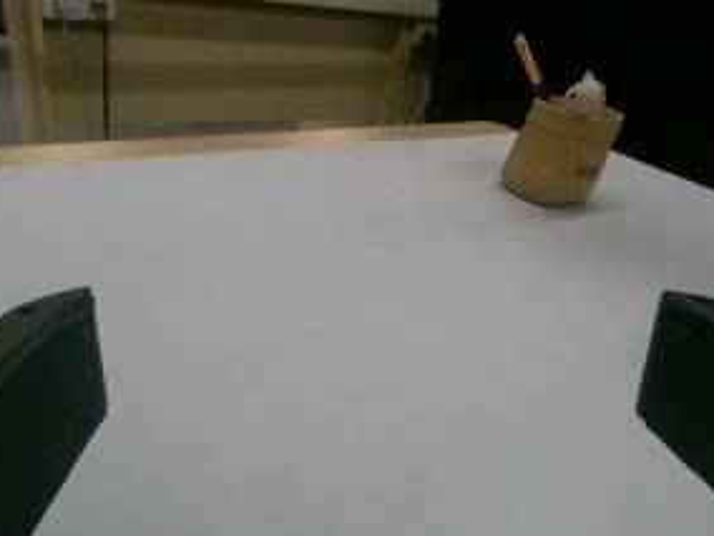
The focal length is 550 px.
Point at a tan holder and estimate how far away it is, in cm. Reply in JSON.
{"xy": [551, 169], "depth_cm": 44.5}
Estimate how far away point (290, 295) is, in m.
0.291
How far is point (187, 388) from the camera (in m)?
0.224
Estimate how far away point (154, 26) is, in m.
1.466
